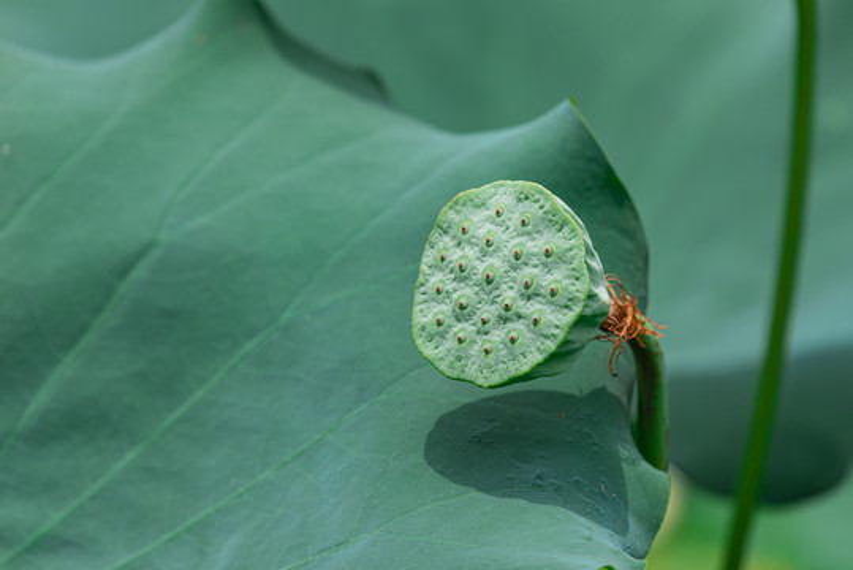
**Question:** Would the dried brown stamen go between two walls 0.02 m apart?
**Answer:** no

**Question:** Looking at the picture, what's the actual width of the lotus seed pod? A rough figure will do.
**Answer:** around 0.09 m

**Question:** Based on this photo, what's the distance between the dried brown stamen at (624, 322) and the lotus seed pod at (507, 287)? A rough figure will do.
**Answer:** around 0.07 m

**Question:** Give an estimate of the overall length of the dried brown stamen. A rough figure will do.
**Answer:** around 0.04 m

